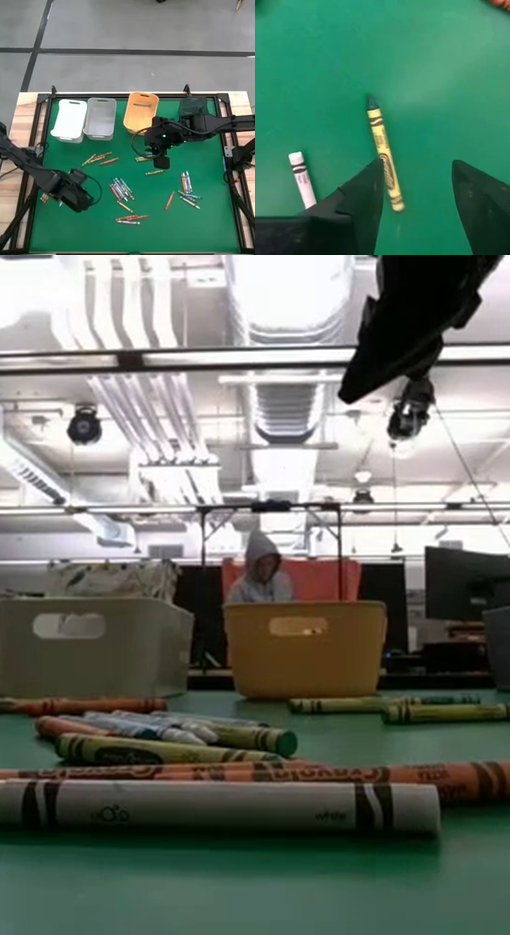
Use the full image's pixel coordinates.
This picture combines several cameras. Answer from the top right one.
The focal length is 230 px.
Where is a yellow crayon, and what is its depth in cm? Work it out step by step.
Location: (384, 153)
Opposite edges: (369, 95), (399, 211)
Span in pixels = sqrt((399 - 369)**2 + (211 - 95)**2) = 120 px
Real span ~ 8.8 cm
Distance = focal length * real span / span in pixels = 230 * 8.8 / 120 = 16.9 cm
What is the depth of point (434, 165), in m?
0.174
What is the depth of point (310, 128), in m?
0.158
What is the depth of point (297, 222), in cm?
3.5
